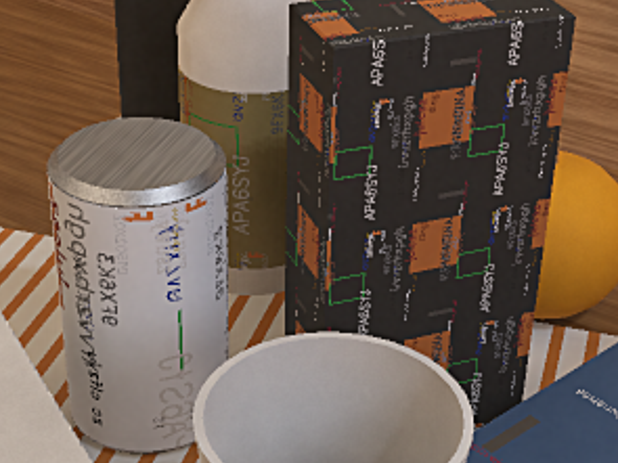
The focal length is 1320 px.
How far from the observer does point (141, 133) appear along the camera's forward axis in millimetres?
507

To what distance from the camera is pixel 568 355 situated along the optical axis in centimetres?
59.5

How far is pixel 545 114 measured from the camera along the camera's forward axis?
18.86 inches

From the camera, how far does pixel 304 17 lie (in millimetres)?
453

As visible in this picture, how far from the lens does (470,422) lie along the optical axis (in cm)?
39.8

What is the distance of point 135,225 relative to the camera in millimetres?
472

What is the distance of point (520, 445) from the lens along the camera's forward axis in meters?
0.511
